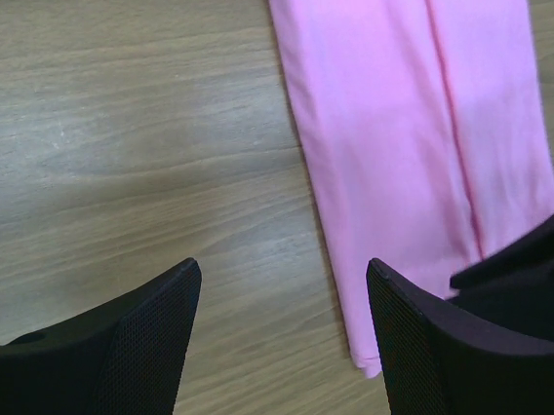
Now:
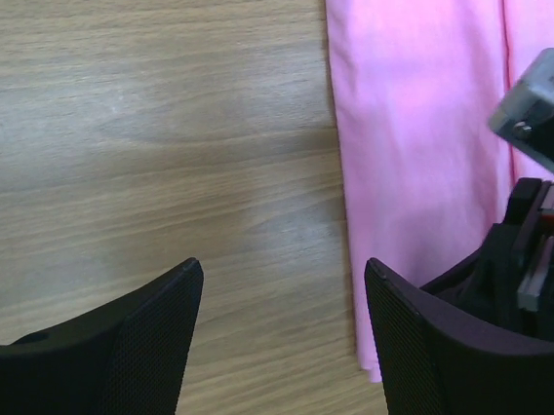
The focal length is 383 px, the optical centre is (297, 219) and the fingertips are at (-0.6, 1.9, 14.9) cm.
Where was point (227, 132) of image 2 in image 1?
[172, 160]
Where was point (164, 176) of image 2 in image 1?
[111, 207]
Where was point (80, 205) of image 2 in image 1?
[25, 241]
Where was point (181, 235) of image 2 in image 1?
[134, 262]
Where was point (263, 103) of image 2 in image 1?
[205, 130]
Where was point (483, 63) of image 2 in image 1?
[423, 78]
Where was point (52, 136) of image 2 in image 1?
out of view
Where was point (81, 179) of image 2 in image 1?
[25, 216]
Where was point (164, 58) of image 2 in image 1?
[104, 94]
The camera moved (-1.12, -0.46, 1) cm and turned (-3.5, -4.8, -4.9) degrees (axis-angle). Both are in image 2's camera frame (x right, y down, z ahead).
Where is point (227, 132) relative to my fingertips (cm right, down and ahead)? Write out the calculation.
Same point in image 1: (172, 160)
Lens distortion: small, but the point shifts too little to triangulate reliably
Estimated depth ≈ 21.0 cm
Right of the camera = (x − centre x) × depth / focal length = (227 − 297) × 21.0 / 383 = -3.8 cm
Down from the camera = (y − centre y) × depth / focal length = (132 − 219) × 21.0 / 383 = -4.8 cm
Offset = (right, down, depth) − fingertips = (-3.8, -4.8, 21.0) − (-0.6, 1.9, 14.9) = (-3.2, -6.7, 6.1) cm
Between the fingers? no
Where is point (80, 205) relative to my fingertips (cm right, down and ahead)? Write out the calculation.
Same point in image 1: (25, 241)
Lens distortion: small
Corrected for the turn = (25, 241) rotated by (3.5, 4.8, 4.9) degrees = (71, 196)
Parallax in x = 71 − 80 = -9 px, too small to triangulate
Estimated depth ≈ 19.4 cm
Right of the camera = (x − centre x) × depth / focal length = (80 − 297) × 19.4 / 383 = -11.0 cm
Down from the camera = (y − centre y) × depth / focal length = (205 − 219) × 19.4 / 383 = -0.7 cm
Offset = (right, down, depth) − fingertips = (-11.0, -0.7, 19.4) − (-0.6, 1.9, 14.9) = (-10.4, -2.6, 4.5) cm
Between the fingers? no
